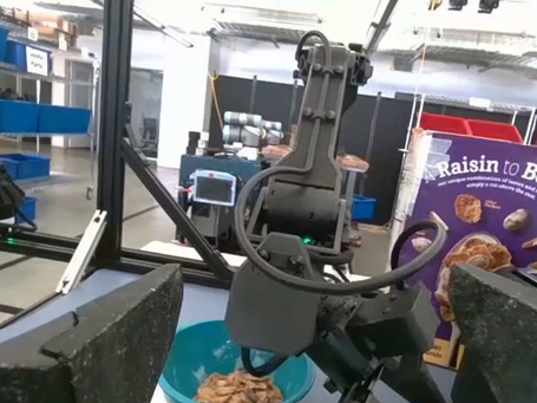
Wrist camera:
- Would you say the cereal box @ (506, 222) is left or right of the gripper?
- Right.
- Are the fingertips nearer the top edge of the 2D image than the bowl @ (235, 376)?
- Yes.
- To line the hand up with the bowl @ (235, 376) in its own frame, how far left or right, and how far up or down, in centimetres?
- 5.3 centimetres to the left / 23.1 centimetres down.
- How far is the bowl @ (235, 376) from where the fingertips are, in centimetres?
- 31.1 centimetres.
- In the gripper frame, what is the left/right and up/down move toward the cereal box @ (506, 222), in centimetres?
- 26.0 centimetres to the right / 11.3 centimetres down.
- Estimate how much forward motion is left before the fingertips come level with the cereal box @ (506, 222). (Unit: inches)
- 12.6 inches.
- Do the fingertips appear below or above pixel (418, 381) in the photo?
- Above.
